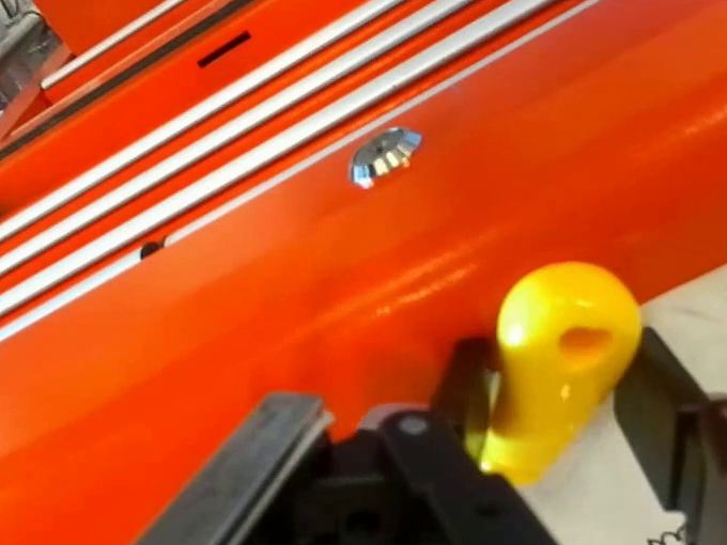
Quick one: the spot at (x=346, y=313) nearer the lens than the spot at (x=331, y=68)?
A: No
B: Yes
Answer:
B
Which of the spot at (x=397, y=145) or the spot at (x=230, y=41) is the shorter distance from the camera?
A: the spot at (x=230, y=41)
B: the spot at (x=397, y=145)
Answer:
B
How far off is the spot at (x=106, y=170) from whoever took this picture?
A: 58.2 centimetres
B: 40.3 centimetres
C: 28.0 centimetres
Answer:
B
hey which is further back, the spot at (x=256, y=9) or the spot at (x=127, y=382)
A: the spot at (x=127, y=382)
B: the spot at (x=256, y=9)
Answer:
B
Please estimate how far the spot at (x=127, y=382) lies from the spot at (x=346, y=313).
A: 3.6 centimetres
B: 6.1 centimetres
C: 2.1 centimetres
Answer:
B
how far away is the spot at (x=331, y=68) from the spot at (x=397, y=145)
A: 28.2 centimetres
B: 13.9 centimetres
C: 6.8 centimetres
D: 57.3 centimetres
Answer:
B
